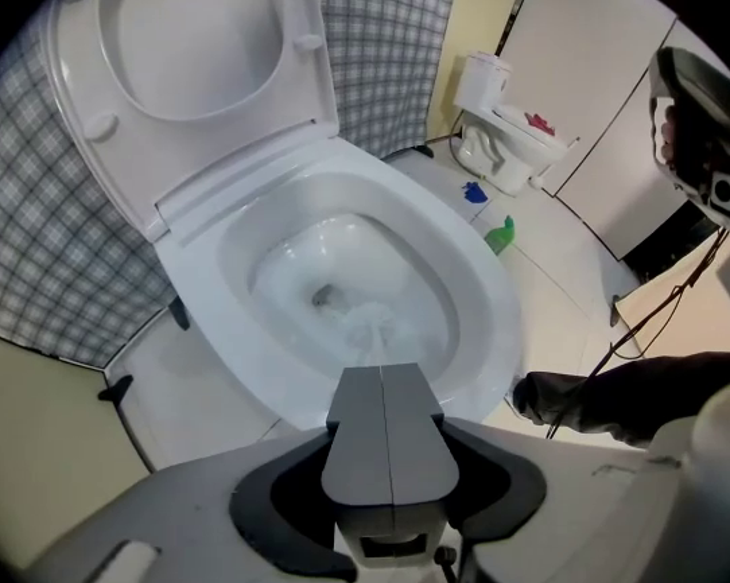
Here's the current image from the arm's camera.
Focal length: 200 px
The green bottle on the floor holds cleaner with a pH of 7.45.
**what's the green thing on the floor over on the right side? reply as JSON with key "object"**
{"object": "bottle"}

**Report the point-to-point distance between the toilet bowl near x=482, y=309 and the point at x=505, y=224. Tell me briefly.**
approx 56.8 cm

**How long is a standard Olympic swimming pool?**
An Olympic swimming pool is 50 meters long.

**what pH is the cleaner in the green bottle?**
The cleaner in the green bottle has a pH of 7.45.

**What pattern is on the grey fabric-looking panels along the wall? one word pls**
Plaid

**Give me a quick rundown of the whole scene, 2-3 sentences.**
A gripper is pointed down at a white toilet with its lid and seat area open, and water is visible in the bowl. Behind it are plaid panels, a second white toilet with something red on top, and a blue item and a green bottle on the pale tiled floor. On the right there's a dark-sleeved or dark-covered shape, some cables and part of a handheld-looking device.

